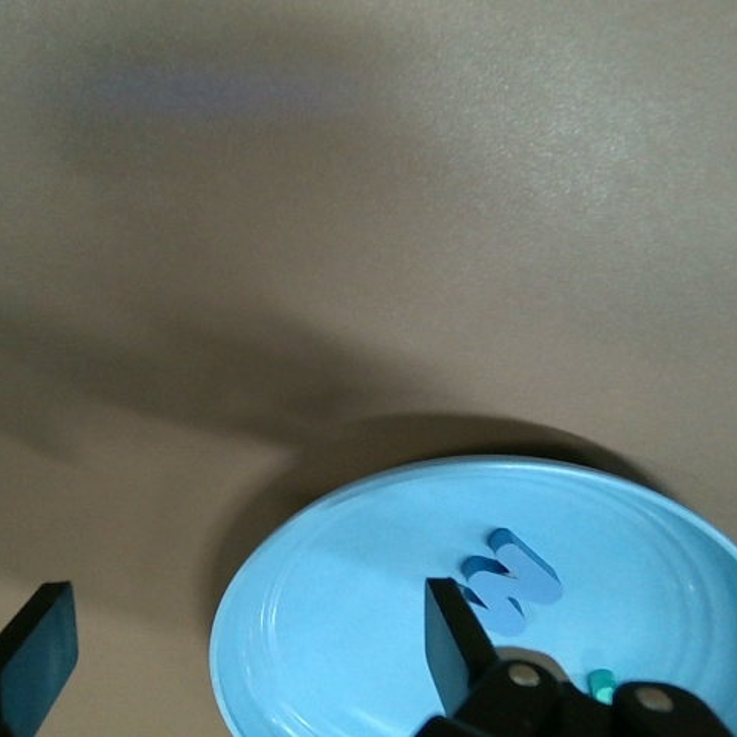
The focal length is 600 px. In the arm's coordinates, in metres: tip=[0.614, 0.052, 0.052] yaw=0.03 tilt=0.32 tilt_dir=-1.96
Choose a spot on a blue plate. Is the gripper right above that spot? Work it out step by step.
Blue plate: at (664, 602)
Where the gripper would land: (278, 478)
Gap right in the picture ≈ 0.139 m
Gap up in the picture ≈ -0.041 m
Picture right, in the arm's axes = (cos(yaw), sin(yaw)) = (cos(0.03), sin(0.03)) = (1.000, 0.030)
Picture up, in the arm's axes = (-sin(yaw), cos(yaw)) = (-0.030, 1.000)
Move = gap right × picture right + gap up × picture up = 0.139 × (1.000, 0.030) + (-0.041) × (-0.030, 1.000) = (0.140, -0.037) m
Target = tip + move = (0.614, 0.052) + (0.140, -0.037) = (0.754, 0.015) m
Distance to move = √(0.140² + (-0.037)²) = 0.145 m
Lined up (within 0.02 m)? 0.145 ≥ 0.02, so no
